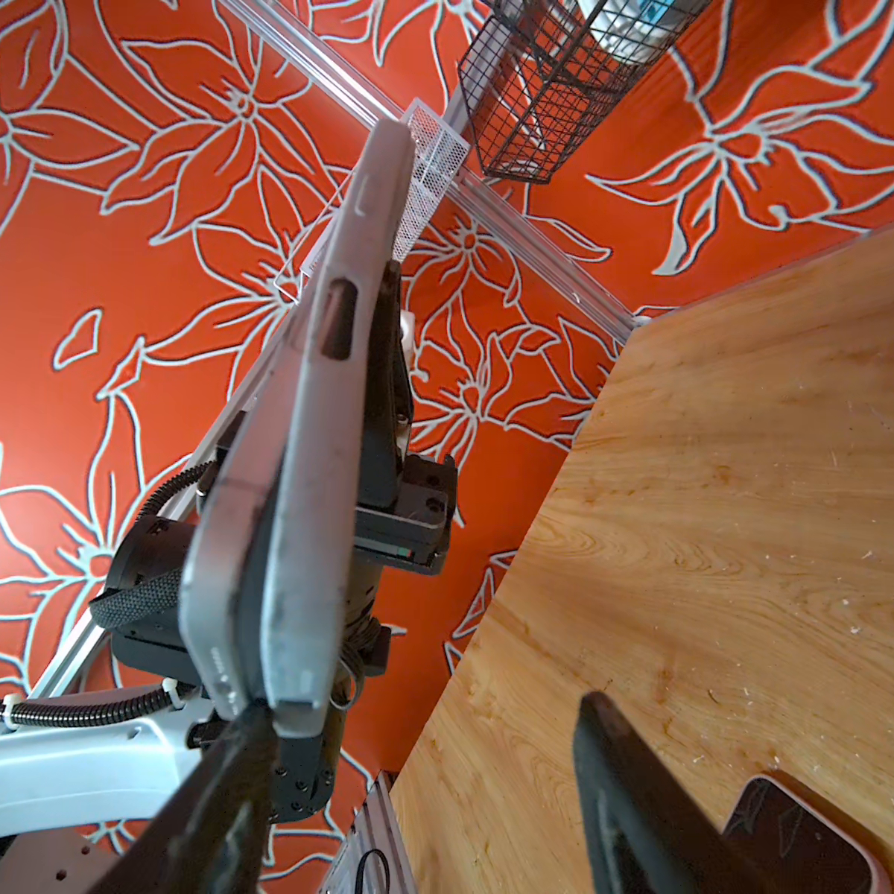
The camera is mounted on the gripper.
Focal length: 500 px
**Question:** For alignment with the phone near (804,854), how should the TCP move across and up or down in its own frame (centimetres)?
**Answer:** Right: 19.2 centimetres and down: 20.4 centimetres

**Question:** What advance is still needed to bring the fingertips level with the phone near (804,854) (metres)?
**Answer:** 0.072 metres

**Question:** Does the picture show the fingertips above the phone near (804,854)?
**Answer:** Yes

